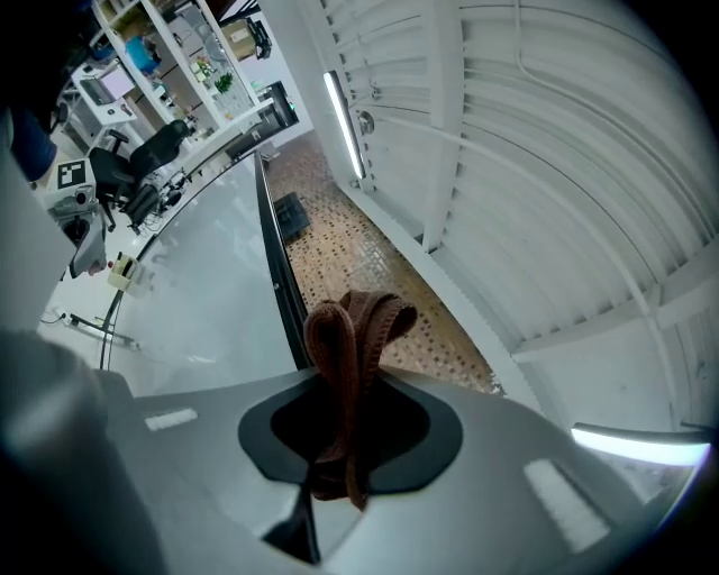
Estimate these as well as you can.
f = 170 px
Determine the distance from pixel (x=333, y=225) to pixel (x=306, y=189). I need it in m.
1.10m
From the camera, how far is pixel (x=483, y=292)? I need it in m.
1.57m
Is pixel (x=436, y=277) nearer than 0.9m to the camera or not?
no
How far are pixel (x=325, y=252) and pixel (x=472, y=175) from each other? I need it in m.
2.20m
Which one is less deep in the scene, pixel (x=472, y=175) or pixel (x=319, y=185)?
pixel (x=472, y=175)
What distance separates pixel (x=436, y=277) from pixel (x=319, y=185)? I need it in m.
2.85m
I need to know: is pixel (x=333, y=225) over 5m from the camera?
no
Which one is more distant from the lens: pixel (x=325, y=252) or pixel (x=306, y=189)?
pixel (x=306, y=189)
